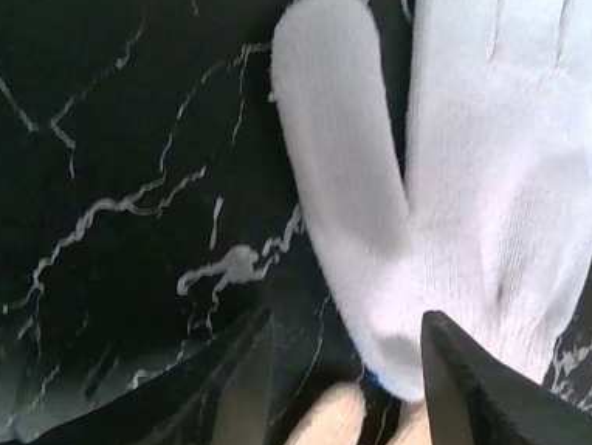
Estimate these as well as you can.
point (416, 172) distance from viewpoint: 6.3 inches
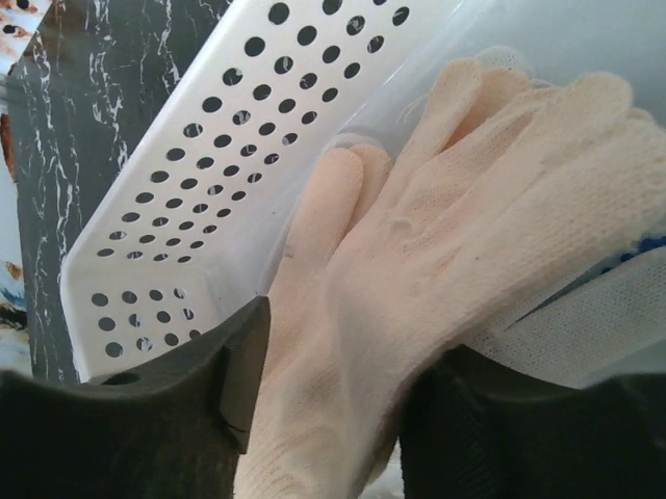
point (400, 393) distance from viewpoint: 4.0 inches
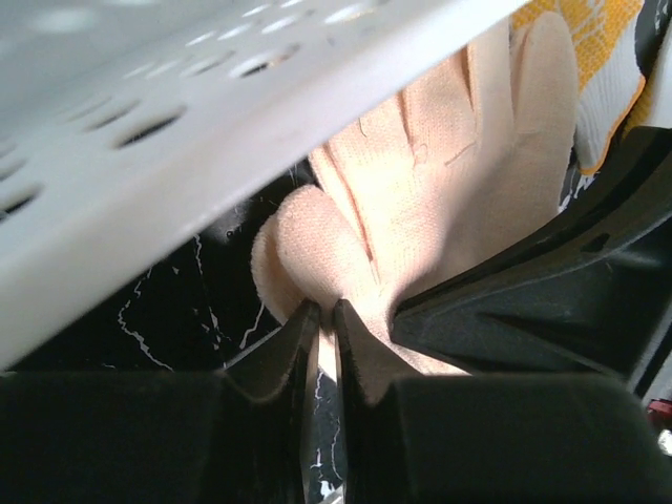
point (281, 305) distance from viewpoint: 5.4 inches
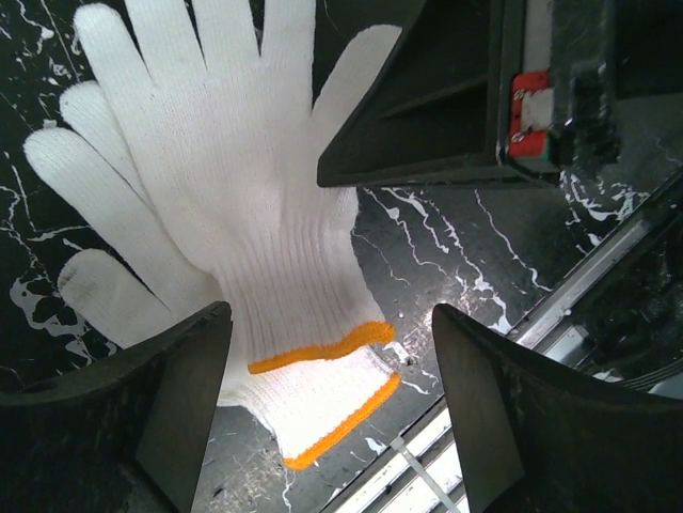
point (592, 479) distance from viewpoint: 2.4 inches
